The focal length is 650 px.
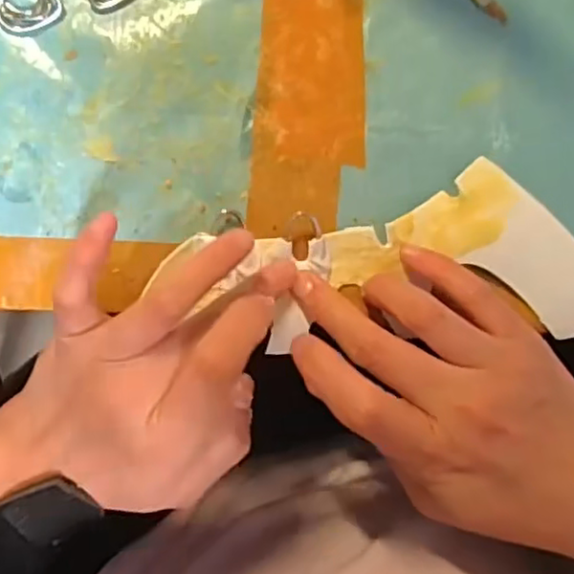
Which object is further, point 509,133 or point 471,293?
point 509,133

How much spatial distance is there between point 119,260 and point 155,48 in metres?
0.099

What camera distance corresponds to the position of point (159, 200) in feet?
0.960

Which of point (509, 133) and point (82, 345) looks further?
point (509, 133)

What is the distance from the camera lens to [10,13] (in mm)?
271

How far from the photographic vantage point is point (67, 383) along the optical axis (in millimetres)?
258

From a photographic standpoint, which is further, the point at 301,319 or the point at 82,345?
the point at 301,319

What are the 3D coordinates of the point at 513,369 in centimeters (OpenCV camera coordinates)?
(8.9, 3.1, 27.0)

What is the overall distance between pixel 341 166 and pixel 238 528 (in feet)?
0.668

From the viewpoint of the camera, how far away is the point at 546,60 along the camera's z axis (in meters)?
0.306

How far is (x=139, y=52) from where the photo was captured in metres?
0.280

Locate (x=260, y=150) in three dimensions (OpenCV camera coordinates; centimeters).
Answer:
(-1.2, -6.3, 29.4)

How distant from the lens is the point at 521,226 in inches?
11.88

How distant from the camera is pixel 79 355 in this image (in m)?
0.252

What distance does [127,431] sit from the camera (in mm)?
247

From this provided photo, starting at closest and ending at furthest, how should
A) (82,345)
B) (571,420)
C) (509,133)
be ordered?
(82,345)
(571,420)
(509,133)

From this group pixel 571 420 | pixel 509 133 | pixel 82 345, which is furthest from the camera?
pixel 509 133

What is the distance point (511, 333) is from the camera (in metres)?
0.276

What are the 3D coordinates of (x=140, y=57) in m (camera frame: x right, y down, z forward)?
(-0.067, -0.104, 0.281)

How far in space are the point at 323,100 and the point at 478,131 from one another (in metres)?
0.076

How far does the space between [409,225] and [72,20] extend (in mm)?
179

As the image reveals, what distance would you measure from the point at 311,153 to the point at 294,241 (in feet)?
0.138
